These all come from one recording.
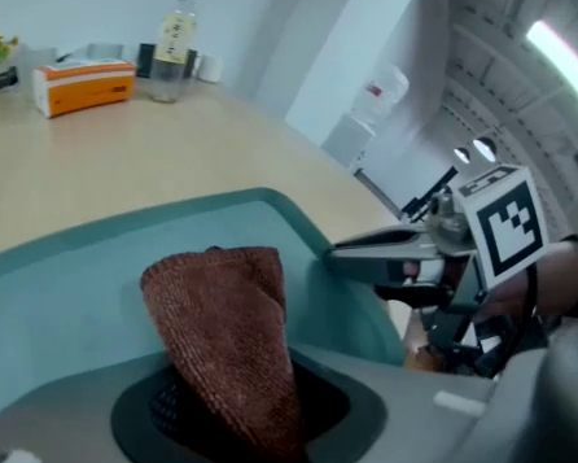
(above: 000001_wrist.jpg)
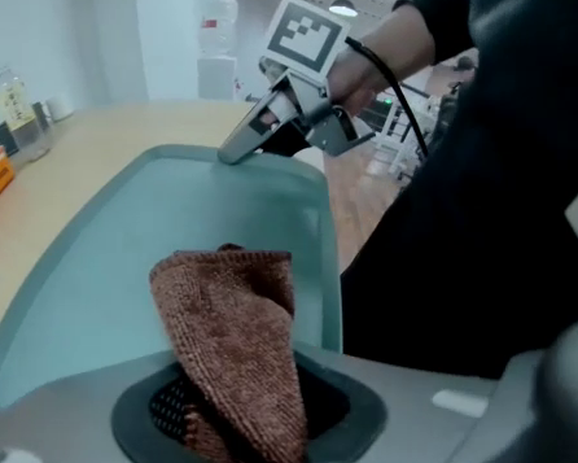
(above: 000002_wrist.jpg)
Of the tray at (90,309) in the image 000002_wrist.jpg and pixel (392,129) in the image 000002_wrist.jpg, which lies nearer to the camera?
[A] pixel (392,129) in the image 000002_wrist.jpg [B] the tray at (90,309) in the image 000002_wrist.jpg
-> B
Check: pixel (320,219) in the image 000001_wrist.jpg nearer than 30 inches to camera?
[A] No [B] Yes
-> B
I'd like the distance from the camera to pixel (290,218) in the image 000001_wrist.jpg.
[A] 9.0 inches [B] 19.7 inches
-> A
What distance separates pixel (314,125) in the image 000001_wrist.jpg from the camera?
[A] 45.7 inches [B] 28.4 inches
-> A
